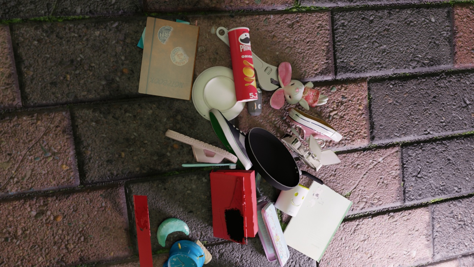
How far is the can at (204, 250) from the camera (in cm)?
112.1
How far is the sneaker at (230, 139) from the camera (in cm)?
109.3
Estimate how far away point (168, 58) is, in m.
1.052
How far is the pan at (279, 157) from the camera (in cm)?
110.2
